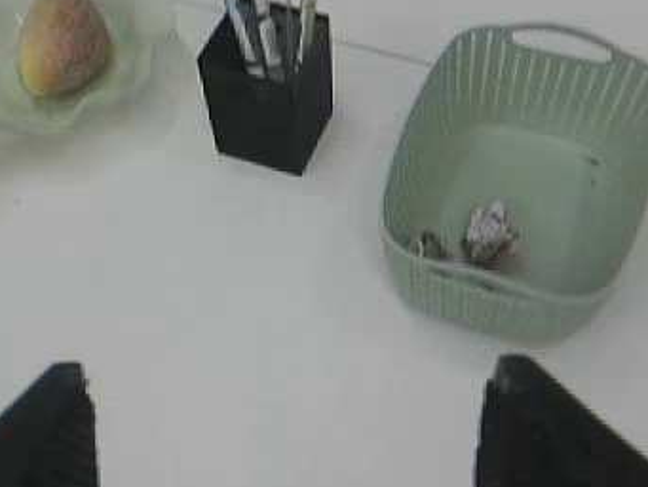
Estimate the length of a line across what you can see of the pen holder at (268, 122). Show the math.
True size ≈ 9.9 cm
Opposite edges: (206, 96), (332, 93)
Apparent size = √((332 - 206)² + (96 - 93)²) = 126 px
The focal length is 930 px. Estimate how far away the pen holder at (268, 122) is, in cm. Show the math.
Depth = focal length · true size / apparent size = 930 · 9.9 / 126 = 73.1 cm
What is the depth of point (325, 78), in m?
0.697
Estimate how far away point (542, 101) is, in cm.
69.5
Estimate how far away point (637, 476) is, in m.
0.088
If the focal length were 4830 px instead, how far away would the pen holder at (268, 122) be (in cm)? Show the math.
Depth = focal length · true size / apparent size = 4830 · 9.9 / 126 = 379.5 cm
